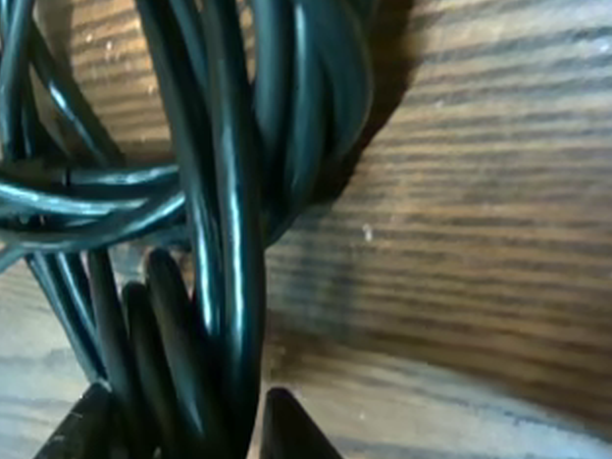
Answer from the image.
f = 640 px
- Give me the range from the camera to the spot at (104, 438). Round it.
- 0.07 m
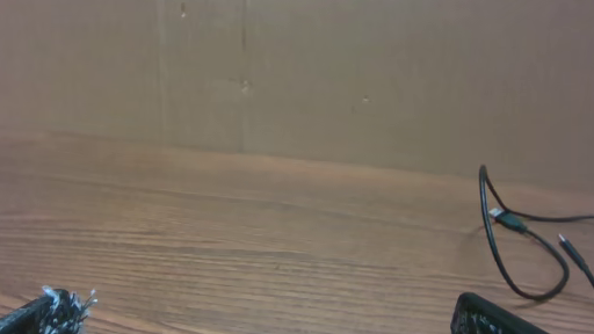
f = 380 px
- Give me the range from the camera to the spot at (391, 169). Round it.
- 0.62 m
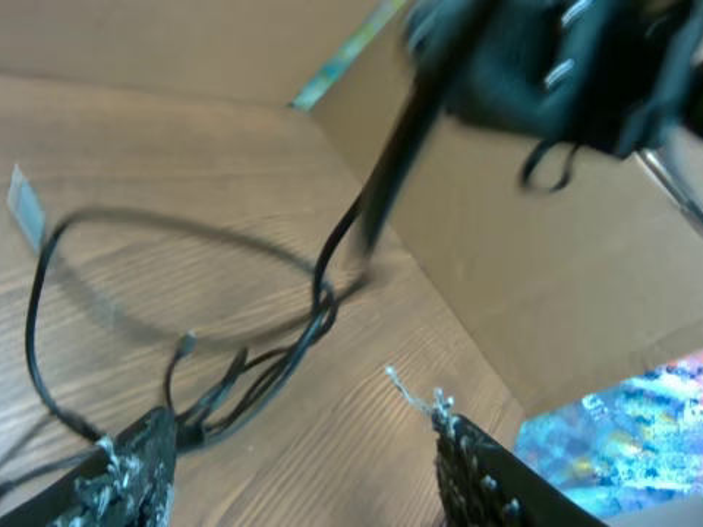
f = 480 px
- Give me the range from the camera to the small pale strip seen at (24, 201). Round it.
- 0.46 m
